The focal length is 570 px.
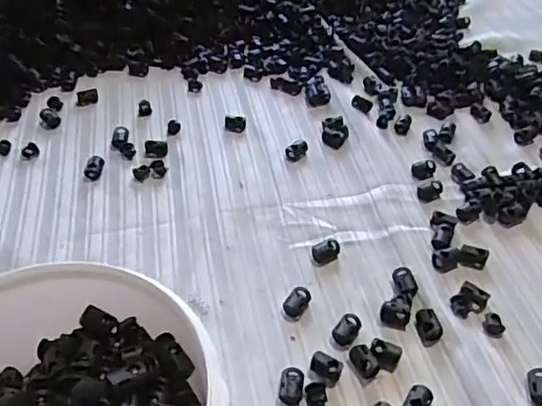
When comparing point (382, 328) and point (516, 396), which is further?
point (382, 328)

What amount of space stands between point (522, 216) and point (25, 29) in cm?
49.9

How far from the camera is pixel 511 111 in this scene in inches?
21.75

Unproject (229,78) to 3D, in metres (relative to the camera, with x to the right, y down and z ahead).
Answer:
(-0.043, -0.129, 0.587)

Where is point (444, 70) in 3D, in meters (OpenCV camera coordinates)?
(0.178, -0.136, 0.584)

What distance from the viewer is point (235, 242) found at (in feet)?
1.40

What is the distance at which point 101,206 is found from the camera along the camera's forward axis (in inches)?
17.81

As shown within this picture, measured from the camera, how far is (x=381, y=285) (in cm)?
40.3

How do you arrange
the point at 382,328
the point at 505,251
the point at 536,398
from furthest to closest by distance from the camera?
the point at 505,251 > the point at 382,328 > the point at 536,398

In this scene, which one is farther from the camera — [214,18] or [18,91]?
[214,18]

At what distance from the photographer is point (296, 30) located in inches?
25.23

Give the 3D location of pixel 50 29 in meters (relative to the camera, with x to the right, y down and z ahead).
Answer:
(-0.226, -0.178, 0.583)

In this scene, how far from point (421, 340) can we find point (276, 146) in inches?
8.59

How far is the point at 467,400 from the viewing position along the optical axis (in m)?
0.34

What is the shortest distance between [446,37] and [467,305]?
36.3cm

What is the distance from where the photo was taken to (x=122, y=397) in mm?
284

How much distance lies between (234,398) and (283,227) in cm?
14.4

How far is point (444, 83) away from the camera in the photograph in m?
0.57

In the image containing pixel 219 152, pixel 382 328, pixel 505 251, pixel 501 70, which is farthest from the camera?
pixel 501 70

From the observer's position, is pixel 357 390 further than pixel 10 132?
No

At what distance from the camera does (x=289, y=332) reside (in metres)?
0.37

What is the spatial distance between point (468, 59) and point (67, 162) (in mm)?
411

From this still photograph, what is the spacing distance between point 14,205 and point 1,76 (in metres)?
0.17
